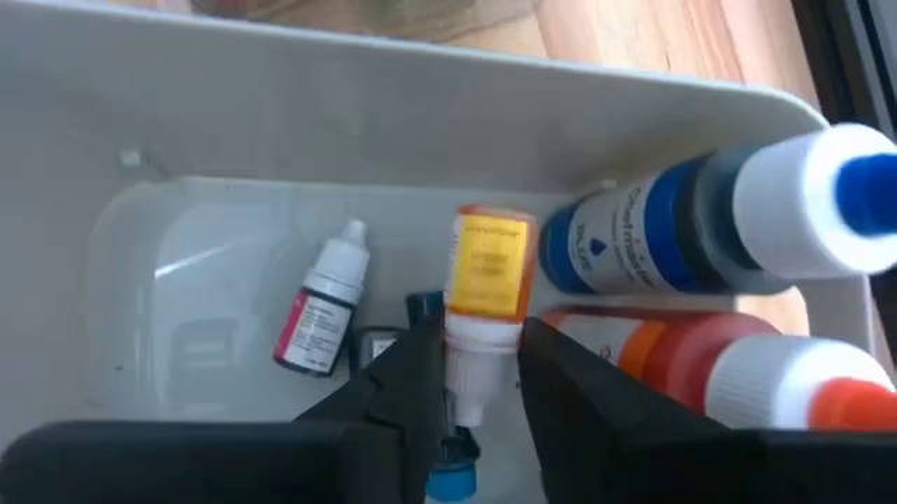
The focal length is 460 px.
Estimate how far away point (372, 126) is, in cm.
11.2
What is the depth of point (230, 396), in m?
0.141
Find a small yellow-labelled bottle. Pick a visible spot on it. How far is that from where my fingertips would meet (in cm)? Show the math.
Where the fingertips would meet: at (489, 332), depth ≈ 10.9 cm
Small yellow-labelled bottle: at (496, 231), depth ≈ 9.1 cm
Ahead = object depth - fingertip depth = 9.1 - 10.9 = -1.8 cm
Right of the fingertips ≈ 0.0 cm
Down from the fingertips ≈ -2.3 cm
Straight-line distance = √(ahead² + right² + down²) = √((-1.8)² + 0.0² + (-2.3)²) = 2.9 cm
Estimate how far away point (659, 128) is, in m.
0.112
